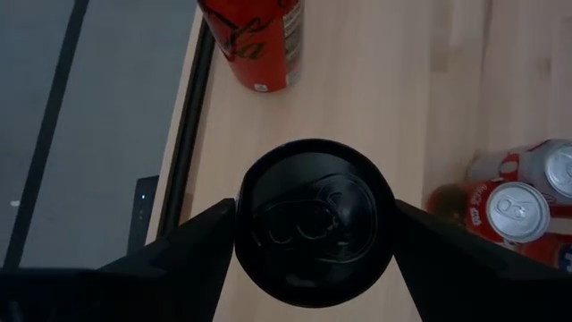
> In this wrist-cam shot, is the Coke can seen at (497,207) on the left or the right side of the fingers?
Easy: right.
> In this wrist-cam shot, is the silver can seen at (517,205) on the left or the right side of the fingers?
Easy: right.
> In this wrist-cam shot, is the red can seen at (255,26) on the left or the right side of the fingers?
Easy: left.
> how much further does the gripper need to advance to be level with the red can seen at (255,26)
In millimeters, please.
Looks like 90 millimeters.
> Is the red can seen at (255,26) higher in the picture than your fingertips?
Yes.
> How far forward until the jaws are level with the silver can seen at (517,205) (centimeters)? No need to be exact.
14 centimeters from the fingertips.
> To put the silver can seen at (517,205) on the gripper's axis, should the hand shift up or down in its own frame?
Go down.
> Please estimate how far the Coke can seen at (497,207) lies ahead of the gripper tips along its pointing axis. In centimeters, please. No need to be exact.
Something like 14 centimeters.
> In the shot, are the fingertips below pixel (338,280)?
No.
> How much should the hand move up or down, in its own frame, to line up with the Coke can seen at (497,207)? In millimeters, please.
You'd move 74 millimeters down.
